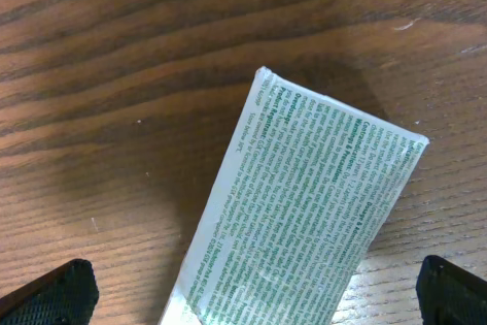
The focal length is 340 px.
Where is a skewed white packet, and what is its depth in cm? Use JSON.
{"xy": [320, 161], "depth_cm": 9.1}
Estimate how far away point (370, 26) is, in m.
0.112
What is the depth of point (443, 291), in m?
0.082
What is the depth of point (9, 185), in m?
0.136
